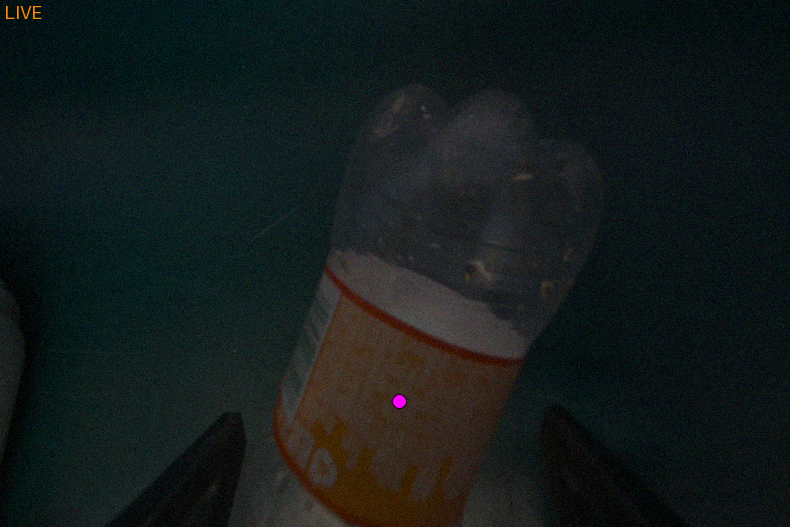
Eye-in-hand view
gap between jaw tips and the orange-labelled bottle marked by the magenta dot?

The separation between the fingertips and the orange-labelled bottle marked by the magenta dot measures 3.1 centimeters.

